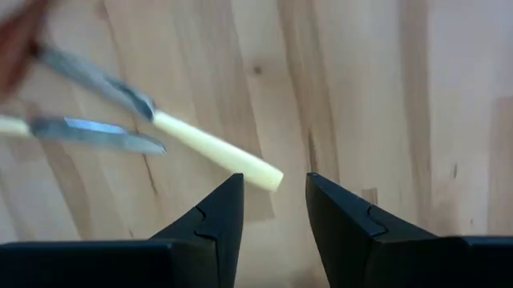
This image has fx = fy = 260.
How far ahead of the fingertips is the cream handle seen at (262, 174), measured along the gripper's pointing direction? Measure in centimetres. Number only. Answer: 8.4
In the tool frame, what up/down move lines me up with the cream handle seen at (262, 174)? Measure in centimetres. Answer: down 3.8
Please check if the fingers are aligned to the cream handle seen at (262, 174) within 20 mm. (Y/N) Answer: N.
